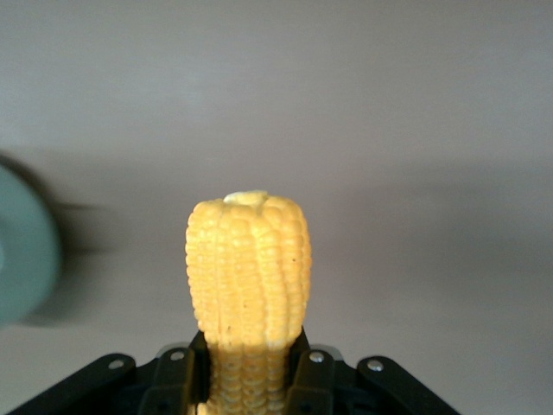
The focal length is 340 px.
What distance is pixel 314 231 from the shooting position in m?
0.406

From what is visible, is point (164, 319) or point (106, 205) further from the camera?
point (164, 319)

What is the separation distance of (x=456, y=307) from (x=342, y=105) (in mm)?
278

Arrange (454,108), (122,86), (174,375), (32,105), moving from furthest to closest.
(32,105), (122,86), (454,108), (174,375)

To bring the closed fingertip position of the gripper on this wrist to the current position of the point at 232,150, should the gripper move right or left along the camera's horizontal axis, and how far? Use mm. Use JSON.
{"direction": "left", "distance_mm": 45}

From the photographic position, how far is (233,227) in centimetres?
11.7

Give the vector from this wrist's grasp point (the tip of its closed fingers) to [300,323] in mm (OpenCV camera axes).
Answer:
(19, -16, -36)

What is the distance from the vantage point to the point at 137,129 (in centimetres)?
40.9

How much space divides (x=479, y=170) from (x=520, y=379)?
0.274 metres

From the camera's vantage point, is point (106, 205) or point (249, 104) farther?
point (106, 205)

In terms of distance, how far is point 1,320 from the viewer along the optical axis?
46.2cm

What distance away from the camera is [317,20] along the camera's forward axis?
345 millimetres

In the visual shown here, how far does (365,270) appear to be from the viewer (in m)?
0.409

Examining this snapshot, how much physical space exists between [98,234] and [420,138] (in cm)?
42.8

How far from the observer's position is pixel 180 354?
0.384ft

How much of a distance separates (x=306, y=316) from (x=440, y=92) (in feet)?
1.015

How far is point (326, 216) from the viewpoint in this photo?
1.308ft

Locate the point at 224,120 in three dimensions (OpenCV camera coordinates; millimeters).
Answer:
(-63, -103, 389)

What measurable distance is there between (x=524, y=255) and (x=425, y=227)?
0.114 meters

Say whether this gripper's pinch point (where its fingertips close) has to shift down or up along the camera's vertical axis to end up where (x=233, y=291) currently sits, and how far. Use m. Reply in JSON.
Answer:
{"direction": "up", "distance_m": 0.030}

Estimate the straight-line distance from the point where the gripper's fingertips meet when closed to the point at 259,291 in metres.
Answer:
0.056

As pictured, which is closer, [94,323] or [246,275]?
[246,275]

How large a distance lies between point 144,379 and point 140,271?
386 mm

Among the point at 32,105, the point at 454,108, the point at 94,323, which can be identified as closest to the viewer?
the point at 454,108

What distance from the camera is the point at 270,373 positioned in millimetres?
122

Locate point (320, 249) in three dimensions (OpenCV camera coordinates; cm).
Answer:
(5.1, 5.0, 41.1)

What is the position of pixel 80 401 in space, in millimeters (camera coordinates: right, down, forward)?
(-56, 55, 94)
